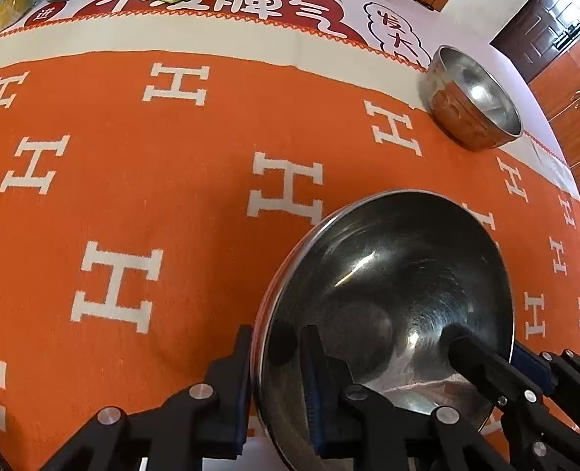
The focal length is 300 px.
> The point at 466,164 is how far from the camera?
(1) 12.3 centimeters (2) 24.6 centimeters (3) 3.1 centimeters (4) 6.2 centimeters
(2)
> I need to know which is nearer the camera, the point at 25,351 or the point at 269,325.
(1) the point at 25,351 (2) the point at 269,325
(2)
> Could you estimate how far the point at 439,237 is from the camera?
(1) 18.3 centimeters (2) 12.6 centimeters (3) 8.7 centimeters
(2)
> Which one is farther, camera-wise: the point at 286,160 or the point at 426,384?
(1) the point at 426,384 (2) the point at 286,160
(2)
